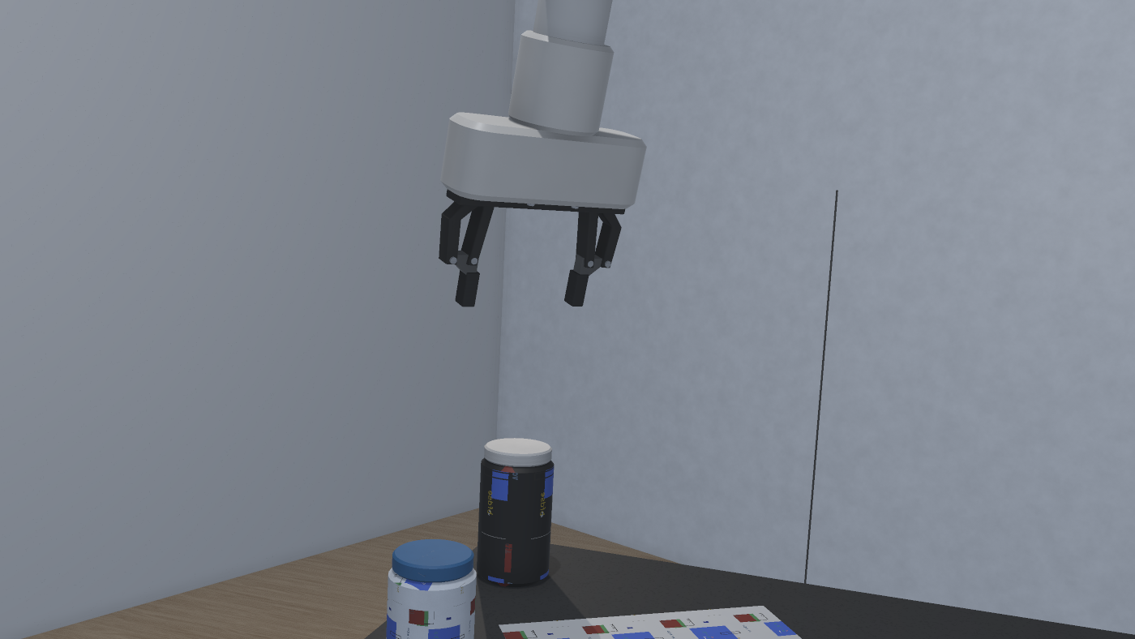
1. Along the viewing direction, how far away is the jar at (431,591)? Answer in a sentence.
The jar at (431,591) has a depth from the camera of 86 cm.
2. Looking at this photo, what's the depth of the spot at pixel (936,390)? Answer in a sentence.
The distance between the lens and the spot at pixel (936,390) is 316 cm.
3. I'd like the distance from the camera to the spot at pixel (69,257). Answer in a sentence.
From the lens, the spot at pixel (69,257) is about 291 cm away.
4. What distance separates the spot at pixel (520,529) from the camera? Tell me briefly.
The depth of the spot at pixel (520,529) is 111 cm.
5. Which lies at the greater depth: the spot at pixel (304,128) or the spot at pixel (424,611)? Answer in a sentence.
Between the spot at pixel (304,128) and the spot at pixel (424,611), the object deeper in the scene is the spot at pixel (304,128).
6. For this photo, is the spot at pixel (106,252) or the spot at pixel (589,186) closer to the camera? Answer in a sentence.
Comparing the spot at pixel (106,252) with the spot at pixel (589,186), the nearer to the camera is the spot at pixel (589,186).
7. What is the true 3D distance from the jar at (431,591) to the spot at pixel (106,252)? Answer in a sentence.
Between the jar at (431,591) and the spot at pixel (106,252), the distance is 252 cm.
